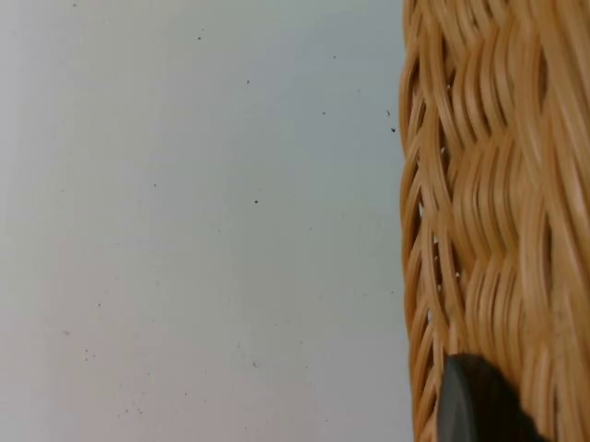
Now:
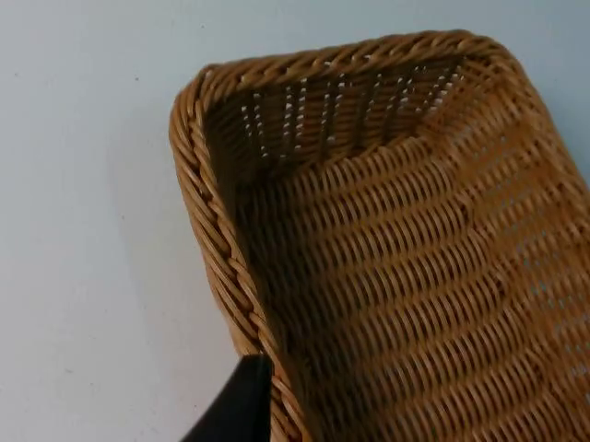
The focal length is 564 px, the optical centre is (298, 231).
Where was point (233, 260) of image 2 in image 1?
moved
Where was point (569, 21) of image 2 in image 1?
out of view
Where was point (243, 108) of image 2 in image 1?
moved
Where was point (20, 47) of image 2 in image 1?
out of view
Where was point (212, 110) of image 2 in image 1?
moved
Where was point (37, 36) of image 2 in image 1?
out of view
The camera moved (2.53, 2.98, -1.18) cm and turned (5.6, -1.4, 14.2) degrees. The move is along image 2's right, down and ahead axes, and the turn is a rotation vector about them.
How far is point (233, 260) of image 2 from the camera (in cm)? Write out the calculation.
In image 1: it moved, so can't triangulate
Depth ≈ 22.9 cm
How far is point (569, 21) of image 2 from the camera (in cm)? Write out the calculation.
In image 1: out of view, so can't triangulate
Depth ≈ 44.5 cm
